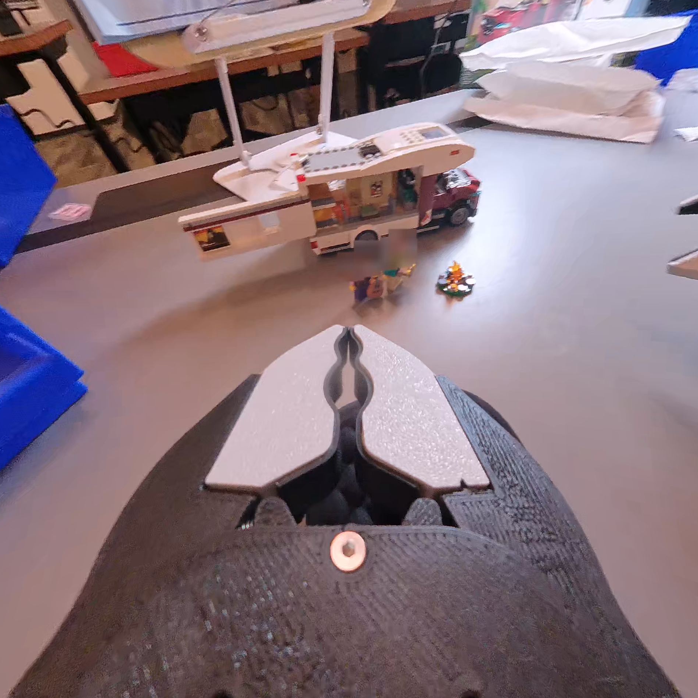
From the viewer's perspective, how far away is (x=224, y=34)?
286 mm

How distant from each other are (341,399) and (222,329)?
132 millimetres

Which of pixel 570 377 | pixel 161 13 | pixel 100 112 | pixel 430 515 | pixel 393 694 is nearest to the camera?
pixel 393 694

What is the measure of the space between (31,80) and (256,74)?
226.6cm

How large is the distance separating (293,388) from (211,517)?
40 millimetres

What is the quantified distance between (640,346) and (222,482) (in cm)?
28.3

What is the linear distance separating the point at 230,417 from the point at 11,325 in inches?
7.93

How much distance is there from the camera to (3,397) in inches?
7.13

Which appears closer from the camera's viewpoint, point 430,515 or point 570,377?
point 430,515

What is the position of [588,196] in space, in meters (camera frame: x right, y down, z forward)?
(0.271, -0.172, 0.333)

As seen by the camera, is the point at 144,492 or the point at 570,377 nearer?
the point at 144,492

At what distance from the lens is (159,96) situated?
4.365 ft

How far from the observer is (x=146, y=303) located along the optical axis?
29.9cm

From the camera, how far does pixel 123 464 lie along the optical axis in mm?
199

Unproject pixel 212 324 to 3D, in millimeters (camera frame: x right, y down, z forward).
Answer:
(-125, -22, 271)

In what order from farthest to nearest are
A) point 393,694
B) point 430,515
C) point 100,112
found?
1. point 100,112
2. point 430,515
3. point 393,694

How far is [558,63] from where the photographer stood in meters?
0.41

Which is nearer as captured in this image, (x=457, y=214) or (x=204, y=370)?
(x=204, y=370)

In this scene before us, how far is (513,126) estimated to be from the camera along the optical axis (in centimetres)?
46.9

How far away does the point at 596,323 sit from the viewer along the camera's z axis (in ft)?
0.75

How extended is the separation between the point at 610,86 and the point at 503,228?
33.0 centimetres

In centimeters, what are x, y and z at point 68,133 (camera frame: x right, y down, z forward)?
(-312.8, -239.8, 330.9)

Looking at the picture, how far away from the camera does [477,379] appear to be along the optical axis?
0.21m
